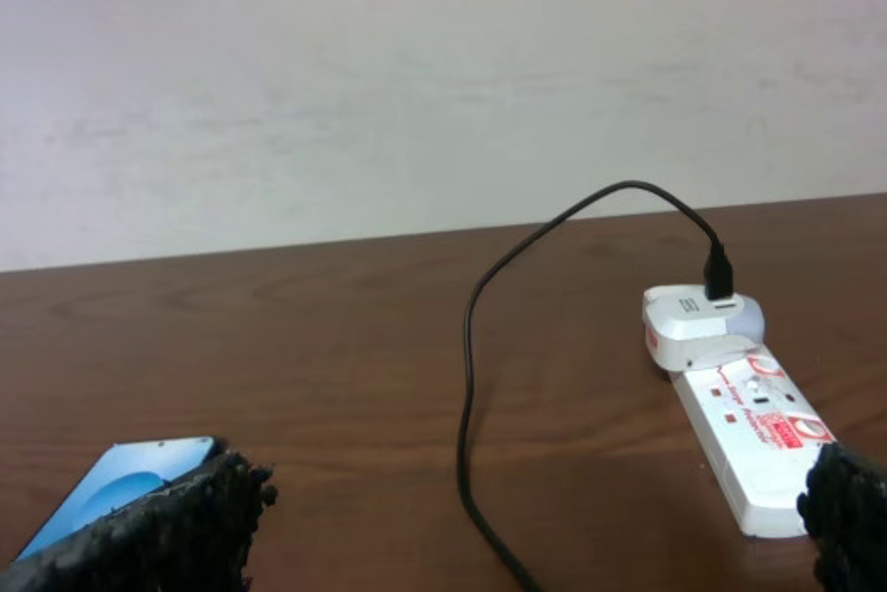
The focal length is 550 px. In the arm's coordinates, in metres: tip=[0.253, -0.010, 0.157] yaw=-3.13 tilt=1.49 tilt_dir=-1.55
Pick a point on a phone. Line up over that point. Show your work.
Phone: at (138, 466)
Where the gripper would land: below the picture
Offset right in the picture ≈ -0.253 m
Offset up in the picture ≈ 0.178 m
Picture right, in the arm's axes = (cos(yaw), sin(yaw)) = (cos(-3.13), sin(-3.13)) = (-1.000, -0.012)
Picture up, in the arm's axes = (-sin(yaw), cos(yaw)) = (0.012, -1.000)
Move = offset right × picture right + offset up × picture up = -0.253 × (-1.000, -0.012) + 0.178 × (0.012, -1.000) = (0.255, -0.175) m
New position = tip + move = (0.253, -0.010) + (0.255, -0.175) = (0.508, -0.185) m
Length of the move = √(0.255² + (-0.175)²) = 0.309 m
Already lined up (within 0.02 m)? 0.309 ≥ 0.02, so no
